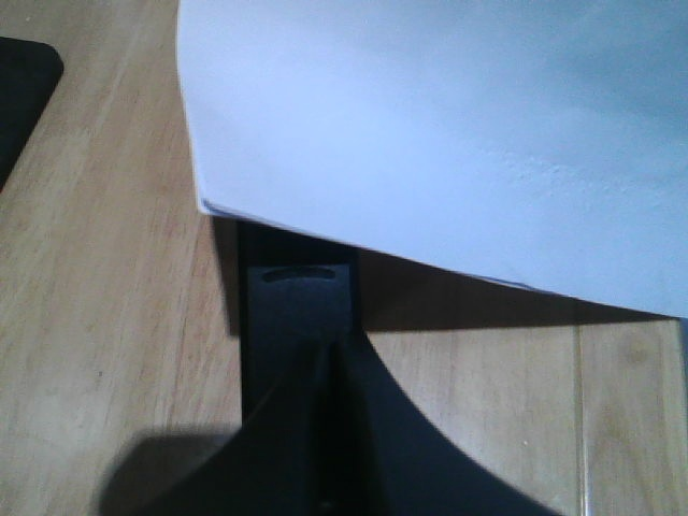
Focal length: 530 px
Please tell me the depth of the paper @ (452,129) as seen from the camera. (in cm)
roughly 20.6 centimeters
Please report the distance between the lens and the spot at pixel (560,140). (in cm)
roughly 21.8 centimeters
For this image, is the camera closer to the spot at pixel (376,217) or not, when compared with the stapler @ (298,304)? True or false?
false
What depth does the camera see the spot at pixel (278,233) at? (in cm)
roughly 13.5 centimeters
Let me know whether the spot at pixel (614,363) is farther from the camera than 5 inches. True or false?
true
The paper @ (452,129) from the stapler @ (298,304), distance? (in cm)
roughly 11.1 centimeters
